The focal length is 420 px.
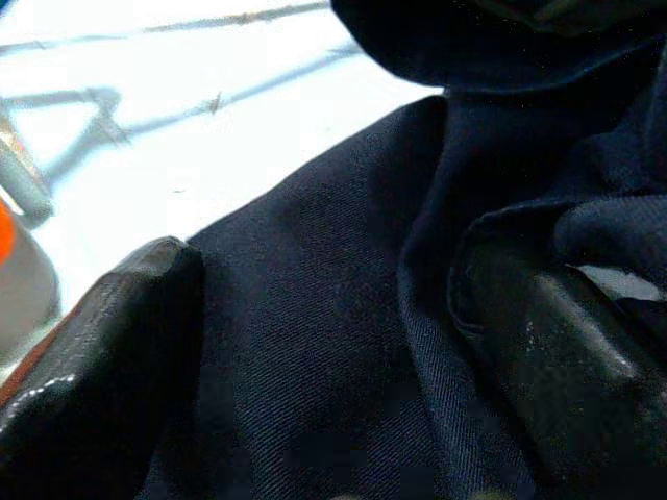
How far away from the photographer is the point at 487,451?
73mm

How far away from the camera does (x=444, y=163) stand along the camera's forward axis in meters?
0.099

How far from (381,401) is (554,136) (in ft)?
0.233

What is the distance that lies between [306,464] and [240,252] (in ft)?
0.160

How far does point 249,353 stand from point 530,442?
0.177ft

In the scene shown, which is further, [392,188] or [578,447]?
[392,188]

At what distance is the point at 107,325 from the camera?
0.061 meters

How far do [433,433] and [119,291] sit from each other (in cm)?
6.1

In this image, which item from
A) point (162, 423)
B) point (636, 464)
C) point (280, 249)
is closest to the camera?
point (636, 464)

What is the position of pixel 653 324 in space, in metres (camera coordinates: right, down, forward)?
(0.046, 0.011, 0.060)

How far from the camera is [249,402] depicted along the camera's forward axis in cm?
8.0

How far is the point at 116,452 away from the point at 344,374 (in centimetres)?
4.1

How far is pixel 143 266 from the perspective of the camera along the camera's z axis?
0.075 metres

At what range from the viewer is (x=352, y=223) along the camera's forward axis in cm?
10.2

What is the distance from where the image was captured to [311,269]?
0.097 meters

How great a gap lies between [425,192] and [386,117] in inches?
0.94

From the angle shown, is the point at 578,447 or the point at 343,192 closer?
the point at 578,447

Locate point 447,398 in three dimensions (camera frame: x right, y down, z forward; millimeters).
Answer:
(22, 28, 79)

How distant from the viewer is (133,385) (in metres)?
0.065

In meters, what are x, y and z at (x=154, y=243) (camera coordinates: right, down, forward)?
(-0.036, -0.001, 0.086)

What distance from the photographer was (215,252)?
0.103 metres

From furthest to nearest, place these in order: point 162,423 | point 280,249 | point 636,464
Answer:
point 280,249, point 162,423, point 636,464

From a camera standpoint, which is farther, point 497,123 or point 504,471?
point 497,123
